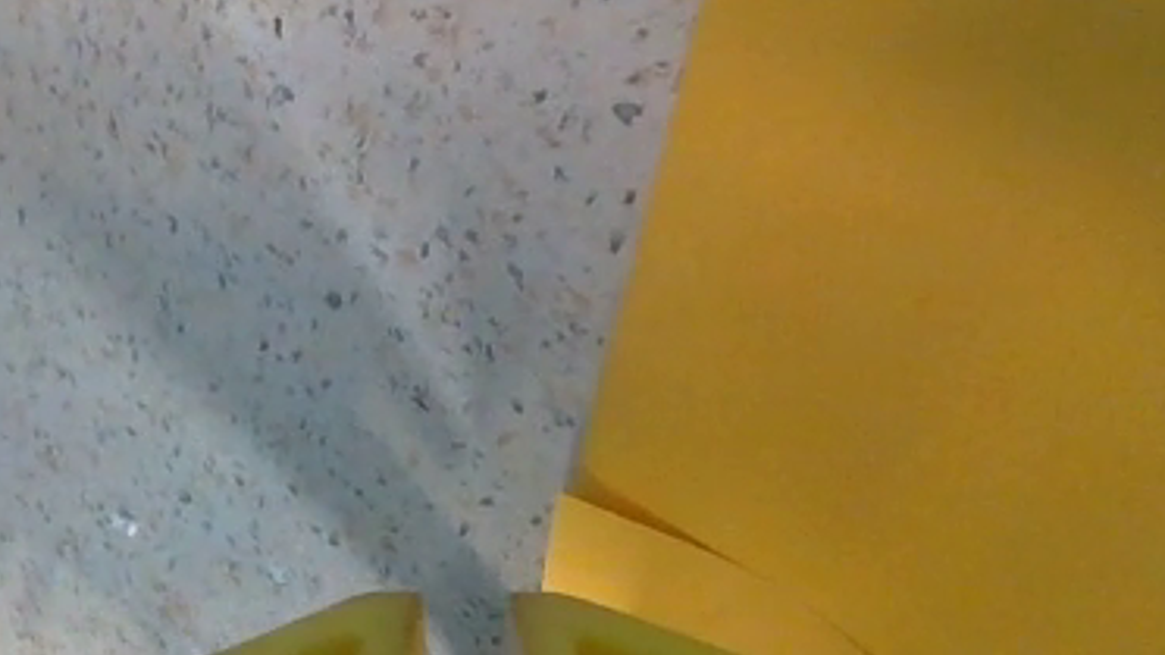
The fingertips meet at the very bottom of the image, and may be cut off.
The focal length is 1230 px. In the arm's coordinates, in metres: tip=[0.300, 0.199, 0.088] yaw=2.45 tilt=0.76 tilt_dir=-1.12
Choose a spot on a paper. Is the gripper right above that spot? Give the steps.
Paper: pixel (1038, 311)
Where the gripper would land: (862, 402)
Gap right in the picture ≈ 0.018 m
Gap up in the picture ≈ 0.014 m
Picture right, in the arm's axes = (cos(yaw), sin(yaw)) = (cos(2.45), sin(2.45)) = (-0.770, 0.638)
Picture up, in the arm's axes = (-sin(yaw), cos(yaw)) = (-0.638, -0.770)
Move = gap right × picture right + gap up × picture up = 0.018 × (-0.770, 0.638) + 0.014 × (-0.638, -0.770) = (-0.023, 0.001) m
Target = tip + move = (0.300, 0.199) + (-0.023, 0.001) = (0.277, 0.200) m
Length of the move = √((-0.023)² + 0.001²) = 0.023 m
Lined up (within 0.02 m)? 0.023 ≥ 0.02, so no
